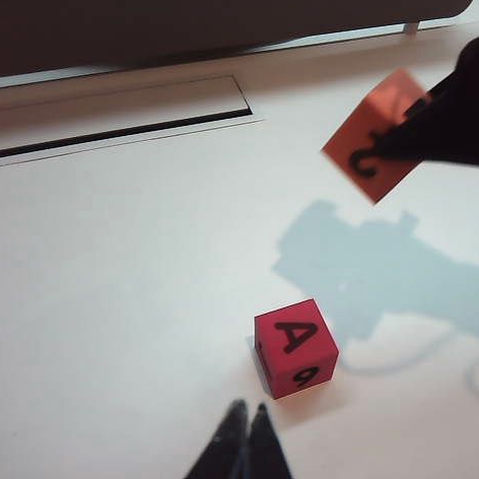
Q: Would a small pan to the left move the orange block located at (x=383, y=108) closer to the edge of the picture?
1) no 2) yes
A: 2)
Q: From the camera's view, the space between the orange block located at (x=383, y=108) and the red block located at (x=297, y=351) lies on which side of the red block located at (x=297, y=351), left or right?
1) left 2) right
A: 2)
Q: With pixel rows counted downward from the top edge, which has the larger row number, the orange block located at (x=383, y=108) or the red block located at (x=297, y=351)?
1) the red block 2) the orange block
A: 1)
